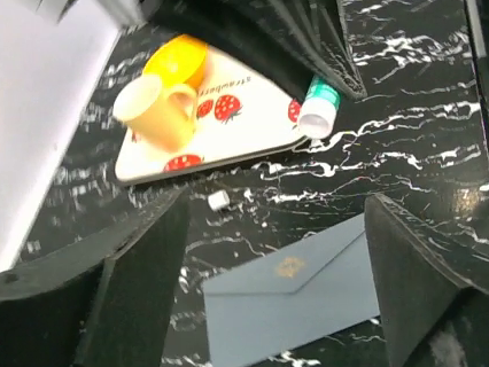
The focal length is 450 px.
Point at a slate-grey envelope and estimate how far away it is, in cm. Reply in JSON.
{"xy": [308, 291], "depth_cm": 46.6}
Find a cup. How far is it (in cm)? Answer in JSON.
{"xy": [153, 109], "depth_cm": 60.5}
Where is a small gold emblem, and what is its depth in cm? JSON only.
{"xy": [293, 264], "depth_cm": 49.2}
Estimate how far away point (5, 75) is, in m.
0.777
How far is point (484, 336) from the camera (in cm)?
6.4
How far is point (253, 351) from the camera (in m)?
0.455
